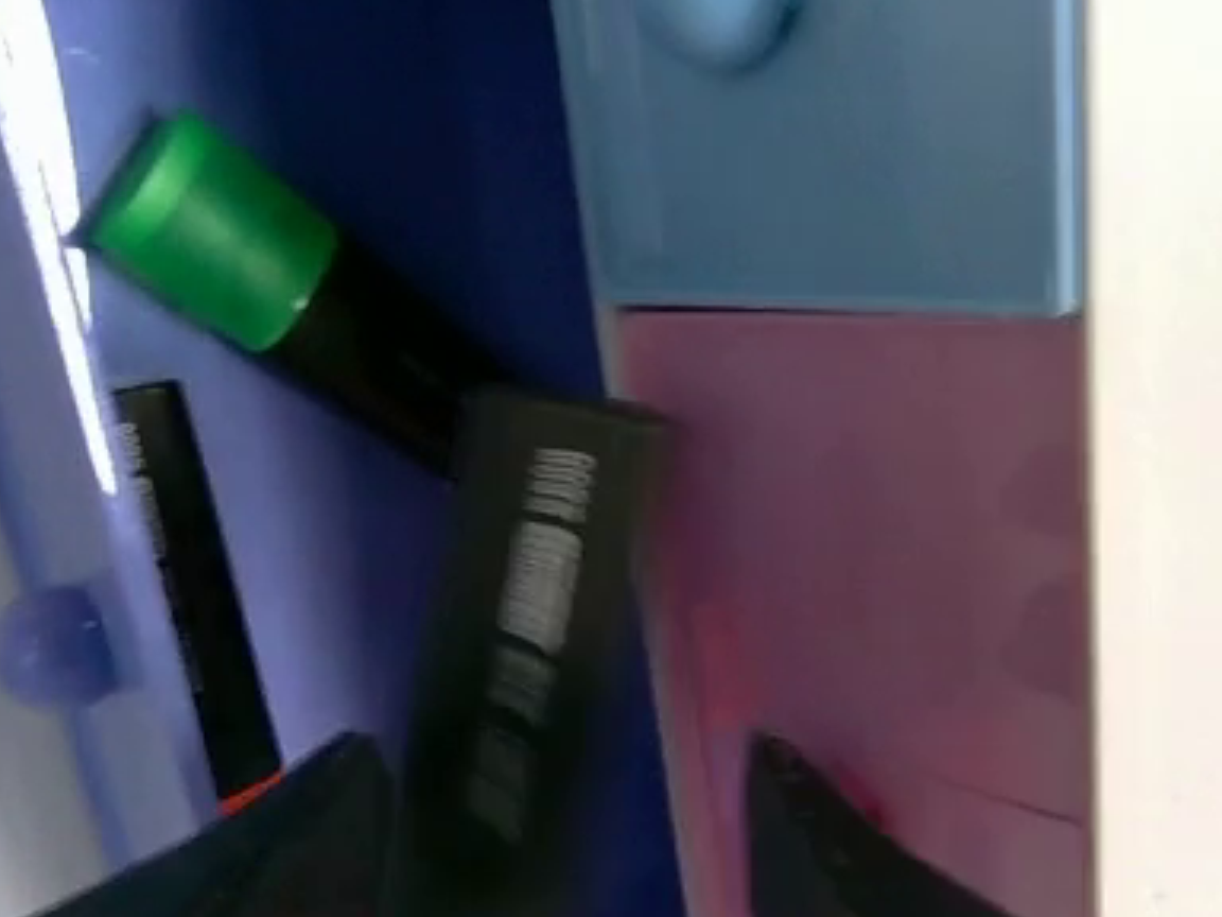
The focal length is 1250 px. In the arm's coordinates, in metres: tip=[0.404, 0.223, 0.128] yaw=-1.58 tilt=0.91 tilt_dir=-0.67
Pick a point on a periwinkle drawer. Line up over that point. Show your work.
Periwinkle drawer: pixel (819, 33)
Spot straight below the gripper: (502, 738)
Gap right in the image ≈ 0.020 m
Gap up in the image ≈ 0.081 m
Image right, in the arm's axes = (cos(yaw), sin(yaw)) = (cos(-1.58), sin(-1.58)) = (-0.009, -1.000)
Image up, in the arm's axes = (-sin(yaw), cos(yaw)) = (1.000, -0.009)
Move = gap right × image right + gap up × image up = 0.020 × (-0.009, -1.000) + 0.081 × (1.000, -0.009) = (0.081, -0.021) m
New position = tip + move = (0.404, 0.223) + (0.081, -0.021) = (0.485, 0.202) m
Length of the move = √(0.081² + (-0.021)²) = 0.084 m
Lined up to begin with (within 0.02 m)? 0.084 ≥ 0.02, so no
